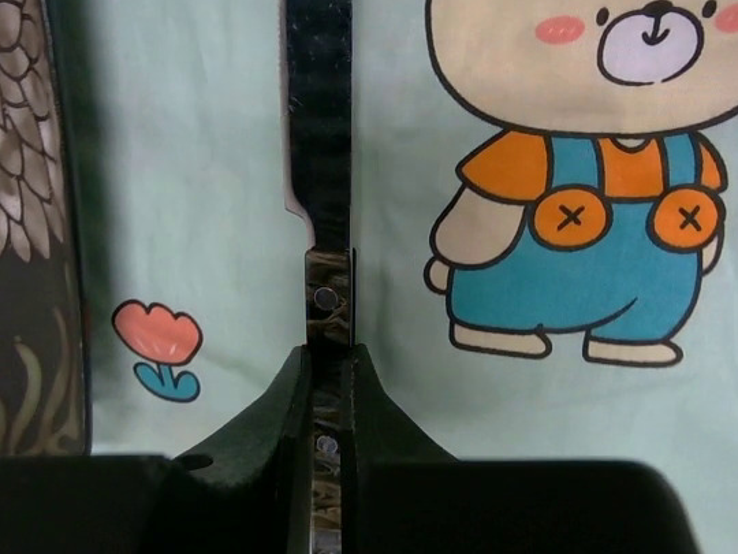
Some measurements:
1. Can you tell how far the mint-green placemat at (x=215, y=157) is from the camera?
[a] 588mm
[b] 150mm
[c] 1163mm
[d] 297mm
b
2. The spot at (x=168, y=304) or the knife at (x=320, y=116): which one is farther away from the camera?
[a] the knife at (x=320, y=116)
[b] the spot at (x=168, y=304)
b
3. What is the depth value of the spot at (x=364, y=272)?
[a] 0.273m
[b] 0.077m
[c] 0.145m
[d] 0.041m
c
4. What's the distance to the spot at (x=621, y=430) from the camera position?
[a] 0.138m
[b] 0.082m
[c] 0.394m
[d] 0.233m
a
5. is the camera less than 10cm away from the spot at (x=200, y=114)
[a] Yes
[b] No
b
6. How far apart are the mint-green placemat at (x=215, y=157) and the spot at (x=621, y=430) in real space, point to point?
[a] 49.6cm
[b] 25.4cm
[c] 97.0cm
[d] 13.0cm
d
